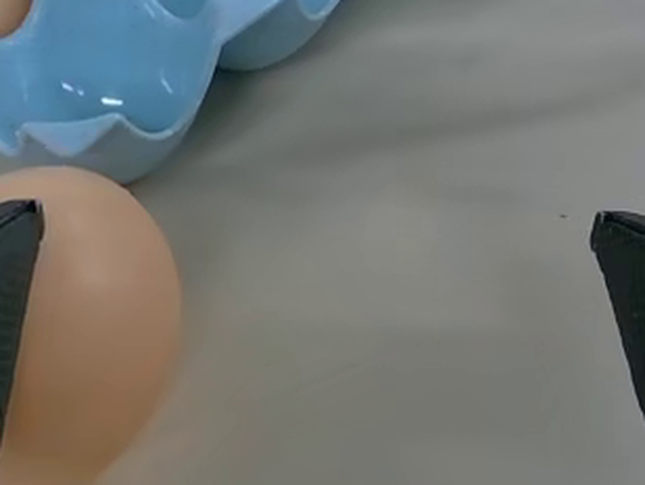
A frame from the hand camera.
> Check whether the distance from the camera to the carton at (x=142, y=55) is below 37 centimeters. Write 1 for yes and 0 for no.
1
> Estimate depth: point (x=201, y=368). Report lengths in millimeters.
~127 millimeters.
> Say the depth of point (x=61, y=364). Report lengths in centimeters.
~10.3 centimeters.
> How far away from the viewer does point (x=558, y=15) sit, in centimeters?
~20.6 centimeters.
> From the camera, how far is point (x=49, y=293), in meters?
~0.102 meters.
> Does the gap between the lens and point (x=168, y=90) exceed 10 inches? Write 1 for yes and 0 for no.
0
